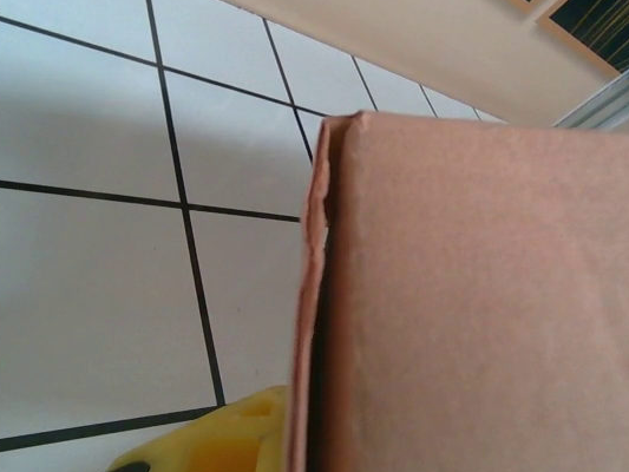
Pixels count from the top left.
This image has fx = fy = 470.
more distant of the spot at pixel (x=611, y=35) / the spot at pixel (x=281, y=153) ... The spot at pixel (x=611, y=35).
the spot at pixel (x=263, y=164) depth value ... 11.2 in.
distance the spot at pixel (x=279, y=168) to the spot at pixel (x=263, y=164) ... 0.4 in.
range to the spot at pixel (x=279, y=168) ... 11.4 in.
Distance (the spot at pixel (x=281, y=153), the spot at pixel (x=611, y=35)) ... 20.0 in.
